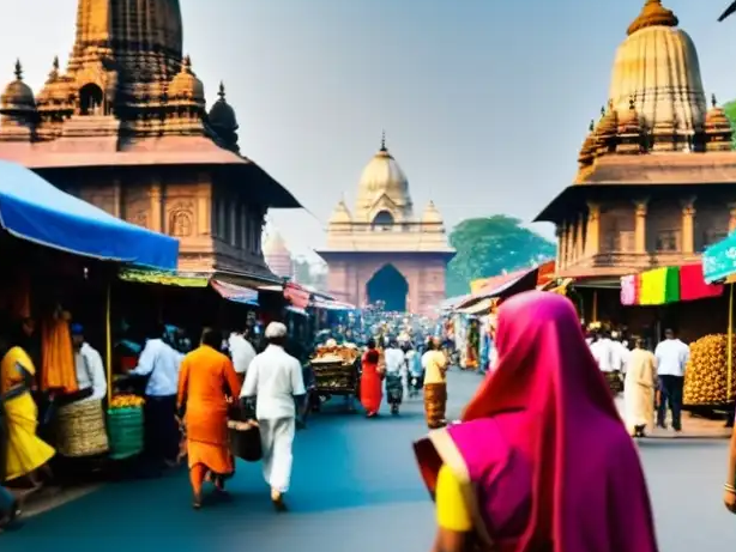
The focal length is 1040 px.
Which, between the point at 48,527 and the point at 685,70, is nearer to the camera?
the point at 48,527

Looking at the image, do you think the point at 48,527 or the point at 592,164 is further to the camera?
the point at 592,164

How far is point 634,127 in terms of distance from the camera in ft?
110

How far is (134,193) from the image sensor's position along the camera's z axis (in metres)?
27.9

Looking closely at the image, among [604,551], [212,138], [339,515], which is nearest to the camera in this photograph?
[604,551]

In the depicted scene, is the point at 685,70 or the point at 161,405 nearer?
the point at 161,405

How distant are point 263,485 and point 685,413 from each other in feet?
33.7

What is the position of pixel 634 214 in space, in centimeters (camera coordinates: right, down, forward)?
(812, -186, 3152)

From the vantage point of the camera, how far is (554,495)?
2.16 meters

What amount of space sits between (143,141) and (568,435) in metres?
27.1

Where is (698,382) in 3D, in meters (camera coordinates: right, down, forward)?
(4.71, 1.52, 14.76)

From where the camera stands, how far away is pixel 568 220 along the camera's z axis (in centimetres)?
3668

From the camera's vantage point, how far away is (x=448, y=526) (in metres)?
2.28

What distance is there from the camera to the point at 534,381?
2.30 meters

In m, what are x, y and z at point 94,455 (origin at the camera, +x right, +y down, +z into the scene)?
(-2.53, 1.66, 9.66)

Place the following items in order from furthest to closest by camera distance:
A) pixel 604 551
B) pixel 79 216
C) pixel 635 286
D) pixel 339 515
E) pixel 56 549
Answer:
pixel 635 286
pixel 79 216
pixel 339 515
pixel 56 549
pixel 604 551

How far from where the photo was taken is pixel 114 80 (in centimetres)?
2877

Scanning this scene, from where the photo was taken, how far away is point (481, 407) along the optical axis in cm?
242

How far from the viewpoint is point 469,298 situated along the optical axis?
124 ft

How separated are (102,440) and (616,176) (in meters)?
24.4

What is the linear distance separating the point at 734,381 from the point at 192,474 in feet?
29.9

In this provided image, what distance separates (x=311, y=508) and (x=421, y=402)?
1382 centimetres

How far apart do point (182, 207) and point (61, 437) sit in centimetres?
1843
